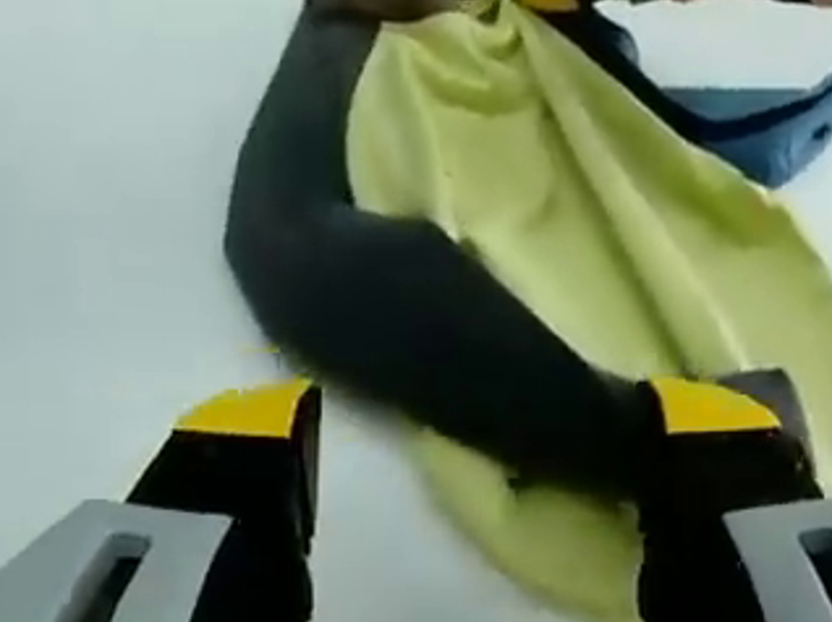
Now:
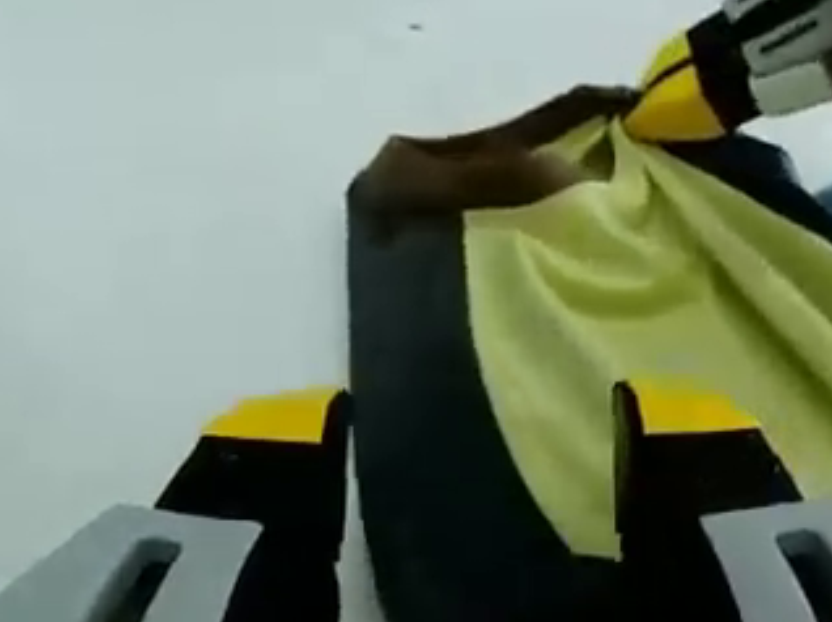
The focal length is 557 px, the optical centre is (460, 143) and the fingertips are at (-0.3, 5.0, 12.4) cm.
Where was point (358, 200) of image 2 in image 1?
[311, 4]
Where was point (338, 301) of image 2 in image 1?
[271, 69]
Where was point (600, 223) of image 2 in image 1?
[462, 41]
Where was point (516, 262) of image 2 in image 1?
[399, 55]
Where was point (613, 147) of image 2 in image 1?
[500, 4]
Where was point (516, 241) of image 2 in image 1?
[403, 42]
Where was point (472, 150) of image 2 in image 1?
out of view
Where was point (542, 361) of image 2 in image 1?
[393, 121]
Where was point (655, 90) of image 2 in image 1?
out of view
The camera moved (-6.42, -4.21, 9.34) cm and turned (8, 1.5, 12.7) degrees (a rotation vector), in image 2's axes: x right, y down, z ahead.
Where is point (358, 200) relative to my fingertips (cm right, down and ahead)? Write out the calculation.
Same point in image 1: (311, 4)
Lens distortion: too large to triangulate
Depth by eye ~ 22.5 cm
Right of the camera = (x - centre x) * depth / focal length = (358 - 460) * 22.5 / 557 = -4.1 cm
Down from the camera = (y - centre y) * depth / focal length = (200 - 143) * 22.5 / 557 = 2.3 cm
Offset = (right, down, depth) - fingertips = (-4.1, 2.3, 22.5) - (-0.3, 5.0, 12.4) = (-3.8, -2.7, 10.1) cm
Is that point where the fingertips would close? no
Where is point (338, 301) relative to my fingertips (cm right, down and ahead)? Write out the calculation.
Same point in image 1: (271, 69)
Lens distortion: too large to triangulate
Depth by eye ~ 19.4 cm
Right of the camera ~ -4.5 cm
Down from the camera ~ 5.8 cm
Offset = (right, down, depth) - fingertips = (-4.5, 5.8, 19.4) - (-0.3, 5.0, 12.4) = (-4.2, 0.8, 7.0) cm
Is that point where the fingertips would close? no
